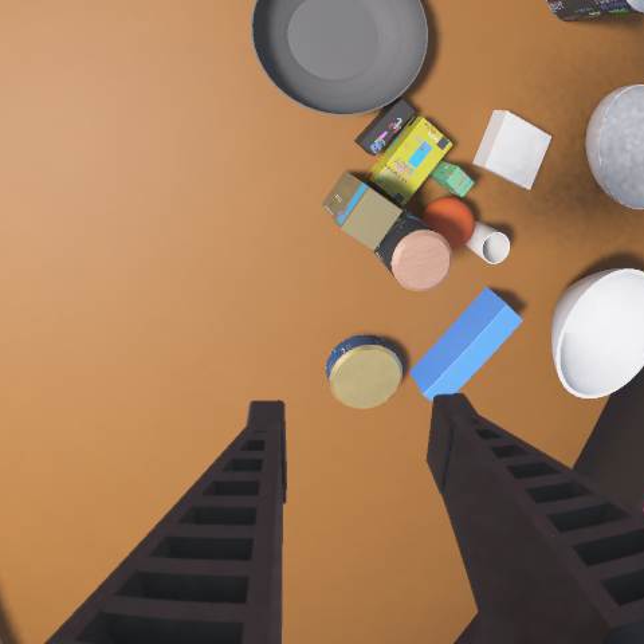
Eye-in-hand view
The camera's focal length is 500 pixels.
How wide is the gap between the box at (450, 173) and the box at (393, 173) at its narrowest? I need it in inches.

0.3 inches.

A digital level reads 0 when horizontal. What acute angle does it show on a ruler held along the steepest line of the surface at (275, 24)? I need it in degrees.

35°.

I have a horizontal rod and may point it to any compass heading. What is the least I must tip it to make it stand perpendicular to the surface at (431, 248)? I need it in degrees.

90°.

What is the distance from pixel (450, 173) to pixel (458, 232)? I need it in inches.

2.3 inches.

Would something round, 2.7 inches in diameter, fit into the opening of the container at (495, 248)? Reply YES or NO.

NO.

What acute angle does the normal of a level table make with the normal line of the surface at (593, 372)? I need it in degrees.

62°.

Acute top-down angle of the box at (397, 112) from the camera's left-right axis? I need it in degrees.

48°.

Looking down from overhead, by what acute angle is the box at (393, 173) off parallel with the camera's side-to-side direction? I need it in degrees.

52°.

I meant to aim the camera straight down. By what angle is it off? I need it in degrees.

26°.

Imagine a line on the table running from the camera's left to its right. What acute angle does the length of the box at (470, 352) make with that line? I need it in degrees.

50°.

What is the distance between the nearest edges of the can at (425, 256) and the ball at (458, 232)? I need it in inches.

0.4 inches.

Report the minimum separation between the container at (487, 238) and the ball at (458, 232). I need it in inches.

0.2 inches.

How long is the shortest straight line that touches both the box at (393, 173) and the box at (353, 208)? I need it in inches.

0.2 inches.

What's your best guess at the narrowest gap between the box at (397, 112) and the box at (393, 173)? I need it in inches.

0.3 inches.

